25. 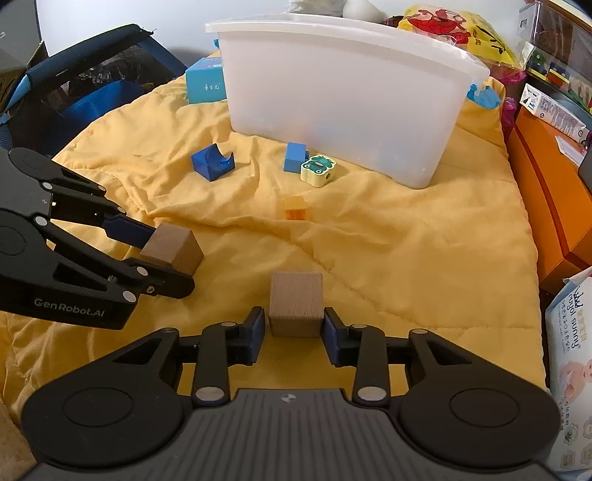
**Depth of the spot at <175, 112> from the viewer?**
Approximately 0.336 m

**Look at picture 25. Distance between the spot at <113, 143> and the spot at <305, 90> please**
Approximately 0.263 m

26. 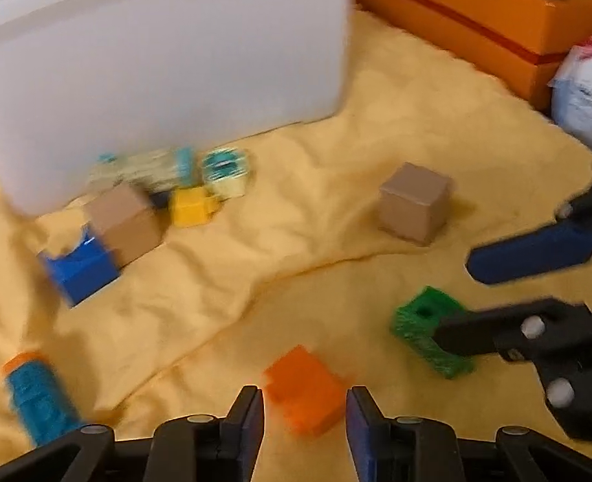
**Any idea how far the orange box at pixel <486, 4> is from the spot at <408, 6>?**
Approximately 0.107 m

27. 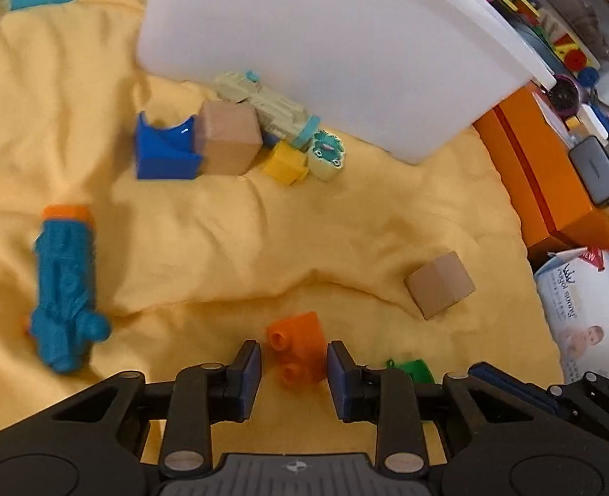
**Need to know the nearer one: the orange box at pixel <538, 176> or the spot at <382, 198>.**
The spot at <382, 198>

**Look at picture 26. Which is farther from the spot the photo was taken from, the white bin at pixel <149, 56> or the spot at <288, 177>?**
The spot at <288, 177>

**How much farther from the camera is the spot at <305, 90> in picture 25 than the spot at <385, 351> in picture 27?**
0.033 m

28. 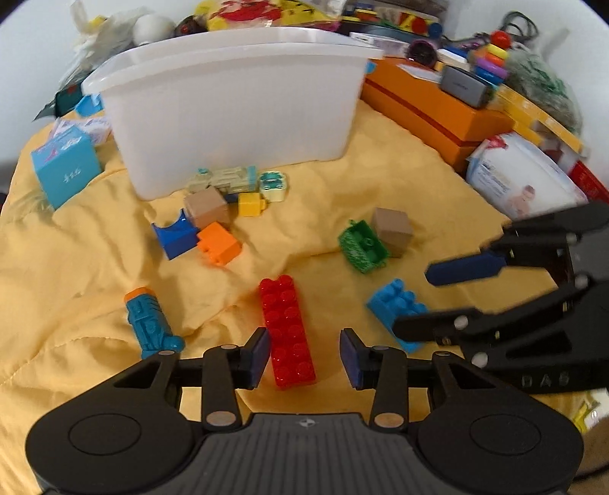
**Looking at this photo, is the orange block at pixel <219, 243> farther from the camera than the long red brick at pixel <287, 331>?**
Yes

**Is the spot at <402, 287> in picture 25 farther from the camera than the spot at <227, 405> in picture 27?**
Yes

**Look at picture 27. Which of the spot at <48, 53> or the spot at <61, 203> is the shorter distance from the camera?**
The spot at <61, 203>

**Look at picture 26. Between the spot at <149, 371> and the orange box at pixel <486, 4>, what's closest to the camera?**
The spot at <149, 371>

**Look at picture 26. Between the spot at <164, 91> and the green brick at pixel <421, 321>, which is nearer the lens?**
The green brick at pixel <421, 321>

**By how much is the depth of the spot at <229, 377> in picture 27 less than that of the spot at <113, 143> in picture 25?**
0.185 m

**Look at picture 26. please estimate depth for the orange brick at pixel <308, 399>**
Approximately 0.178 m

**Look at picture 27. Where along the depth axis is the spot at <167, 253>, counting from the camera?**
Approximately 0.160 m

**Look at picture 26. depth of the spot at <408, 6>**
Approximately 0.439 m

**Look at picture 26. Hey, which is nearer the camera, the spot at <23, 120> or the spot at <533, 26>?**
The spot at <23, 120>

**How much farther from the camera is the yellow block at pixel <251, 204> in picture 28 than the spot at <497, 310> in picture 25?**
0.077 m

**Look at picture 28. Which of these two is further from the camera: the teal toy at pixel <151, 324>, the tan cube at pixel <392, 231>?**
The tan cube

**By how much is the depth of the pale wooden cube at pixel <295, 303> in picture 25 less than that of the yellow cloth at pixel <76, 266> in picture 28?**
0.062 m

